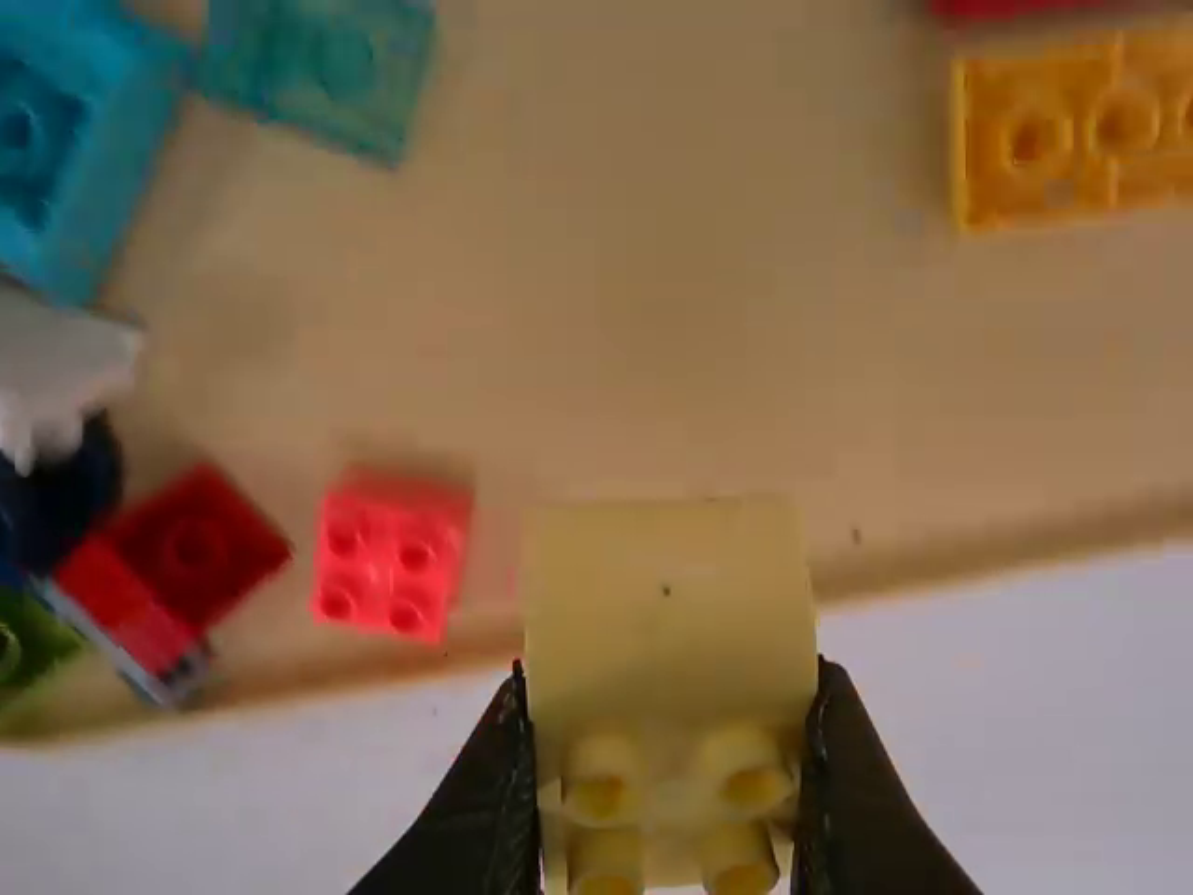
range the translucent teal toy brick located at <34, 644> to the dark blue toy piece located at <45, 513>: 40 millimeters.
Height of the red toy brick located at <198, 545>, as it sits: 16 millimeters.
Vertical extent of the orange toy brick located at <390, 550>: 21 millimeters.
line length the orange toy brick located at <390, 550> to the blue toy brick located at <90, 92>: 111 millimeters.
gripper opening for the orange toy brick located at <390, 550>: 33 millimeters.
